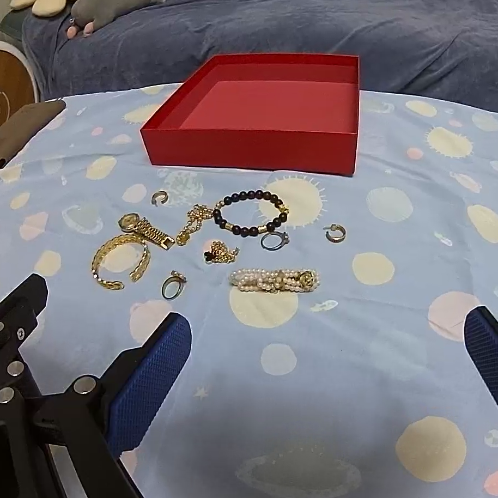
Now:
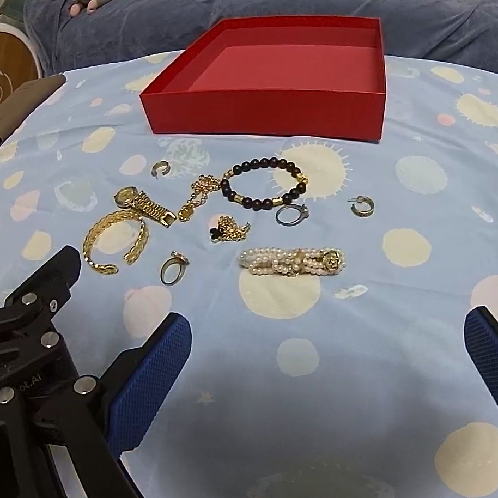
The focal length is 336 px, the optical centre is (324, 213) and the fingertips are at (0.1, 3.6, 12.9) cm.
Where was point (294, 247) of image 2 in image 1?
[276, 268]
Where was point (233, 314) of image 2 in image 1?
[224, 323]
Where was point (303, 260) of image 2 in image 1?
[283, 279]
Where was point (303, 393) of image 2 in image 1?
[283, 389]
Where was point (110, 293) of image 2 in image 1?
[118, 306]
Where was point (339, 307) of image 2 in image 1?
[313, 319]
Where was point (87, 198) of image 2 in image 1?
[93, 221]
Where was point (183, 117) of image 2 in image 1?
[180, 151]
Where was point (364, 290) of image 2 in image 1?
[335, 304]
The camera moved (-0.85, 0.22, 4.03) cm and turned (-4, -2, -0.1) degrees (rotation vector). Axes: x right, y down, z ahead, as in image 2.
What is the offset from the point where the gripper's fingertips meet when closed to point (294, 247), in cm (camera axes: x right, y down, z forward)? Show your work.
Match in image 1: (276, 268)
Lens distortion: small
Corrected for the turn = (276, 268) rotated by (4, 2, 0.1) degrees = (288, 244)
Parallax in x = 288 - 294 = -6 px, too small to triangulate
Depth ≈ 22.9 cm
Right of the camera = (x - centre x) * depth / focal length = (294 - 324) * 22.9 / 336 = -2.0 cm
Down from the camera = (y - centre y) * depth / focal length = (247 - 213) * 22.9 / 336 = 2.3 cm
Offset = (right, down, depth) - fingertips = (-2.0, 2.3, 22.9) - (0.1, 3.6, 12.9) = (-2.1, -1.3, 10.0) cm
Between the fingers? no
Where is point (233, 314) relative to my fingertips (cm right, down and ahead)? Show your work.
Match in image 1: (224, 323)
Lens distortion: too large to triangulate
Depth ≈ 19.5 cm
Right of the camera ≈ -5.6 cm
Down from the camera ≈ 6.2 cm
Offset = (right, down, depth) - fingertips = (-5.6, 6.2, 19.5) - (0.1, 3.6, 12.9) = (-5.7, 2.6, 6.6) cm
Between the fingers? no
